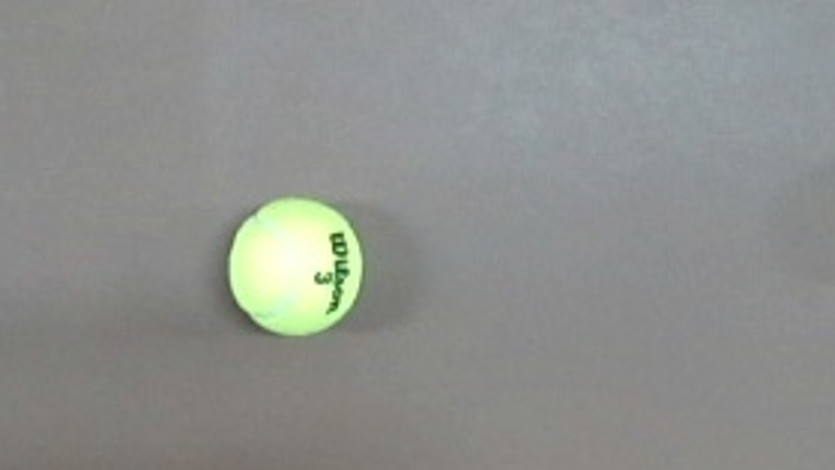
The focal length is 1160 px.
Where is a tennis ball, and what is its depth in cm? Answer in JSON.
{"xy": [294, 252], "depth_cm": 55.7}
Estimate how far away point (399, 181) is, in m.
0.615
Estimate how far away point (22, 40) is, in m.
0.601
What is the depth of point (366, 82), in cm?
60.7
